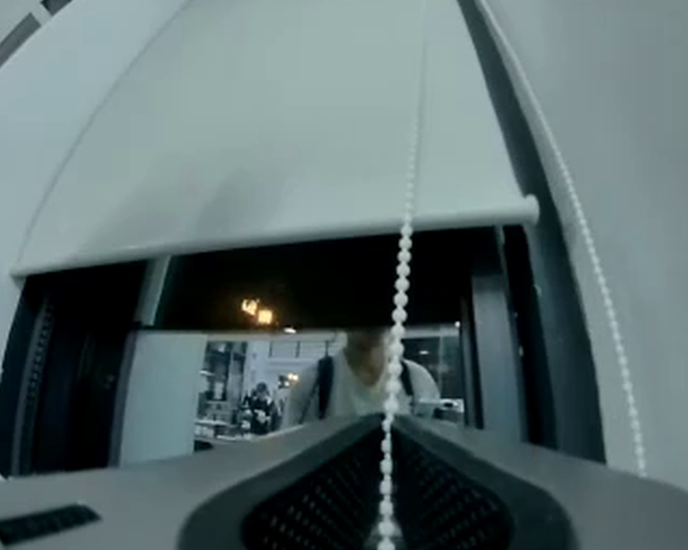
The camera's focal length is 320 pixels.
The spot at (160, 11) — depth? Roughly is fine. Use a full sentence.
Seen from the camera, the spot at (160, 11) lies at a depth of 68 centimetres.

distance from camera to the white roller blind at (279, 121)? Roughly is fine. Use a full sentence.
The white roller blind at (279, 121) lies at roughly 35 centimetres from the camera.

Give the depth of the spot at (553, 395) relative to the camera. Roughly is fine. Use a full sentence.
The estimated depth of the spot at (553, 395) from the camera is 19 centimetres.

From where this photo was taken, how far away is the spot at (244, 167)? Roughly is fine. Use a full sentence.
The estimated depth of the spot at (244, 167) from the camera is 33 centimetres.

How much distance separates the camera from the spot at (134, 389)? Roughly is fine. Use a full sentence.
Relative to the camera, the spot at (134, 389) sits at a depth of 62 centimetres.

